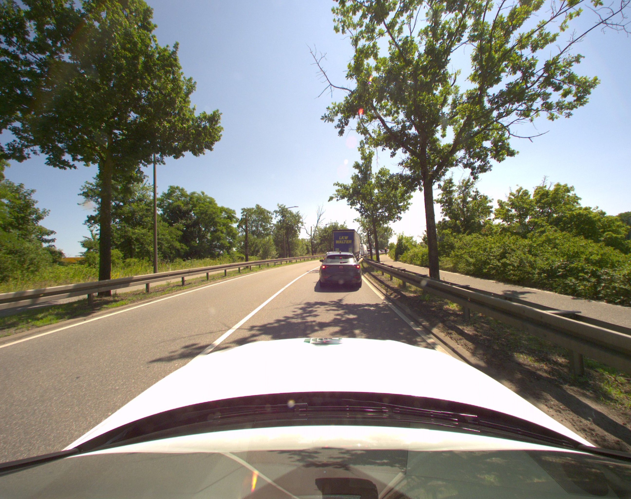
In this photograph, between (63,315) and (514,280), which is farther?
(514,280)

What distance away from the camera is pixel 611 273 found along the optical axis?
17.4ft

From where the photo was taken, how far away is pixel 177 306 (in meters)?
6.75

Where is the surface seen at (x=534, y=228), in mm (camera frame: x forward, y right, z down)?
(10613, 9663, -883)

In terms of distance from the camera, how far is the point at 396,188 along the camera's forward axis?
26.2 ft

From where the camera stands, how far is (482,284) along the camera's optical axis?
815 cm

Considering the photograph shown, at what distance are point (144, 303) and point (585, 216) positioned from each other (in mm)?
15792

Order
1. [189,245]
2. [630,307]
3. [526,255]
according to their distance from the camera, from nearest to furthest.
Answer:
1. [630,307]
2. [526,255]
3. [189,245]

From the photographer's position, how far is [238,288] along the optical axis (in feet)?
32.6

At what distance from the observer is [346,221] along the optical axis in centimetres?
7824

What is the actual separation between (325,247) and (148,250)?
48.0 meters

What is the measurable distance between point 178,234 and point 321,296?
2822 cm

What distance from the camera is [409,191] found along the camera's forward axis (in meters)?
8.41

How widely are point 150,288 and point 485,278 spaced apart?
1387 cm

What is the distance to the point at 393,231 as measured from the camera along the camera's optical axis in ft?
95.3

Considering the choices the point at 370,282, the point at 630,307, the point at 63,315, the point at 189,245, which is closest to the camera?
the point at 630,307

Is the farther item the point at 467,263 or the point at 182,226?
the point at 182,226

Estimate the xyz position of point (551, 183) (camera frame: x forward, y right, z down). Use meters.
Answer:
(10.92, 10.71, -2.96)

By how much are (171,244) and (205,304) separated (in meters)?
25.8

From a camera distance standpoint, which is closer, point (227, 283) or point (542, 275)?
point (542, 275)

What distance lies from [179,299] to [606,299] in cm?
1127

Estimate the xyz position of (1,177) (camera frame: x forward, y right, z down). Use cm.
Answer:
(1655, -2235, -489)

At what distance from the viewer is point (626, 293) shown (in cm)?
502
